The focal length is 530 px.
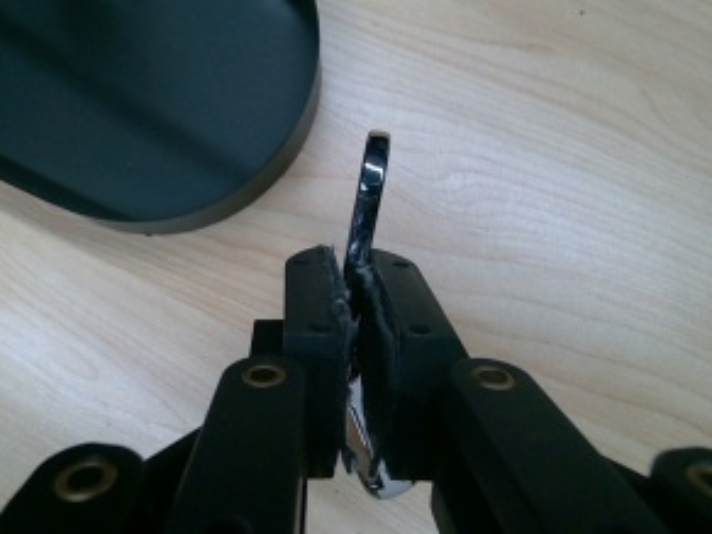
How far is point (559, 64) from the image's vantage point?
252 millimetres

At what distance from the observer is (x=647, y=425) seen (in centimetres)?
23.4

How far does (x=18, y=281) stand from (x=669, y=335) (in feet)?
0.955

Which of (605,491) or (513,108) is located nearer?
(605,491)

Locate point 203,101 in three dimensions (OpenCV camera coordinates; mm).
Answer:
(-71, -78, 243)

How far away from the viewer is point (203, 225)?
0.234 m

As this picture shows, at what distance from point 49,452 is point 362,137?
201 mm

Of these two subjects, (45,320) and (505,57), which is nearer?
(45,320)

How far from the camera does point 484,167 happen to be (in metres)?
0.245

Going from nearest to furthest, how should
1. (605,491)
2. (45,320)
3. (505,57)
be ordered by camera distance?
(605,491) < (45,320) < (505,57)

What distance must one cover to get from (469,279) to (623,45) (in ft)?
0.424

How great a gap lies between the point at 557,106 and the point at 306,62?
0.380 ft

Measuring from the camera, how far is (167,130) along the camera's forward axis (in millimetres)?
241

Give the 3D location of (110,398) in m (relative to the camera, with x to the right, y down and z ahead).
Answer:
(-0.110, 0.059, 0.228)

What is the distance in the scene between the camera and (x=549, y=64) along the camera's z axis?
0.252 metres

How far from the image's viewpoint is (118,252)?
23.5 centimetres

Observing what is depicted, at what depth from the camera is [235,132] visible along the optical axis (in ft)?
0.792
